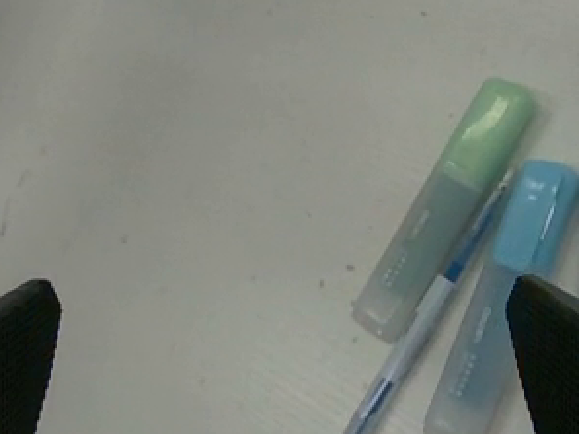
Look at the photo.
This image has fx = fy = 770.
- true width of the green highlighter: 23 millimetres
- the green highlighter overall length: 119 millimetres
